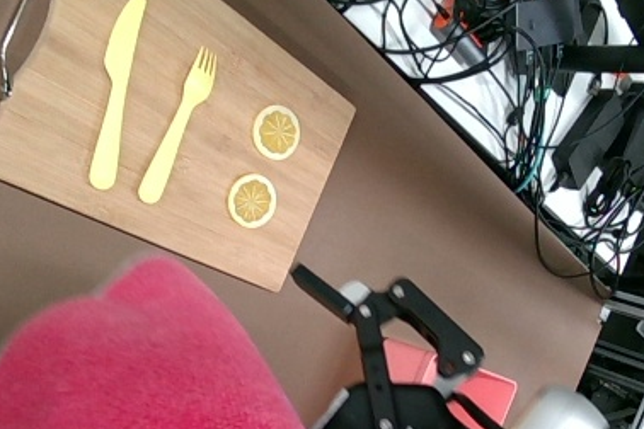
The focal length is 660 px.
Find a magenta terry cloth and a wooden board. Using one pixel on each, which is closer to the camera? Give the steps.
Magenta terry cloth: at (135, 383), depth ≈ 20.3 cm
Wooden board: at (41, 137), depth ≈ 56.3 cm
Comparison: 20.3 < 56.3
Answer: magenta terry cloth
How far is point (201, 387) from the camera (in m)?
0.202
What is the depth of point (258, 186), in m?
0.735
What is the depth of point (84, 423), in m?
0.193
